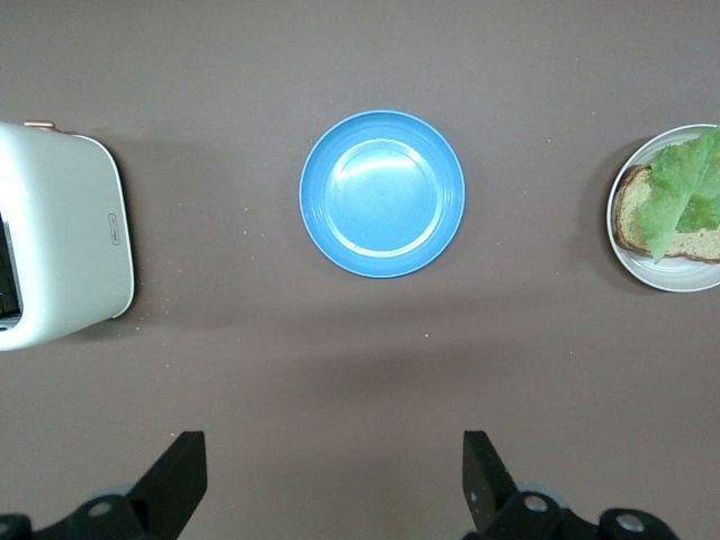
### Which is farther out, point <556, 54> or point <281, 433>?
point <281, 433>

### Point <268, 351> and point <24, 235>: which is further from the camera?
point <268, 351>

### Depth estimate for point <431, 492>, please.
611 mm

